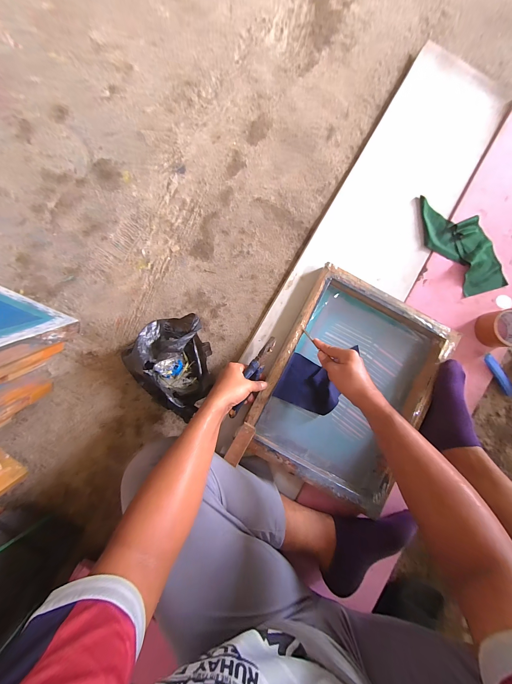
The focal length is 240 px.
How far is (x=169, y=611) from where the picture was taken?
0.332m

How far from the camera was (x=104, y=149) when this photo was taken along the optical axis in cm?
58.8

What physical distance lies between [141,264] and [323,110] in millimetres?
607

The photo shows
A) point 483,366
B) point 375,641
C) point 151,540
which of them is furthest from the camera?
point 483,366

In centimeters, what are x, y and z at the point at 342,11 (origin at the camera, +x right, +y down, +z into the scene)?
(22.4, -85.6, 62.0)

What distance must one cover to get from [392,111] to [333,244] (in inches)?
14.69

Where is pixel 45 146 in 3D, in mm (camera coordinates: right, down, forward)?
(-507, -472, 576)

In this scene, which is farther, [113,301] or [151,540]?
[113,301]

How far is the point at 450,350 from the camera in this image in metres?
0.537

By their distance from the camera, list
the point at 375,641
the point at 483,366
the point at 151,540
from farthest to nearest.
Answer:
the point at 483,366
the point at 375,641
the point at 151,540

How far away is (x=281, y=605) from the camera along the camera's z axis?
40.7 cm

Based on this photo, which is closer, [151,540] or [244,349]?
[151,540]

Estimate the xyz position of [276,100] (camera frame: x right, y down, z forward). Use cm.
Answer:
(5.1, -61.5, 60.9)

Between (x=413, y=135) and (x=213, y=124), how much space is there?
49.6 centimetres

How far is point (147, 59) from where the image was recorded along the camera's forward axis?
59.3 cm

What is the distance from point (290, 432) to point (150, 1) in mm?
1117

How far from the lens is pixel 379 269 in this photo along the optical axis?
1.927ft

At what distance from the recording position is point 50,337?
484 millimetres

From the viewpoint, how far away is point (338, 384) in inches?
17.89

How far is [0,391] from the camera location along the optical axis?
45.6cm

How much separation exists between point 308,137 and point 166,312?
1.871 feet

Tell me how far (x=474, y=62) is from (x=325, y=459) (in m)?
1.093
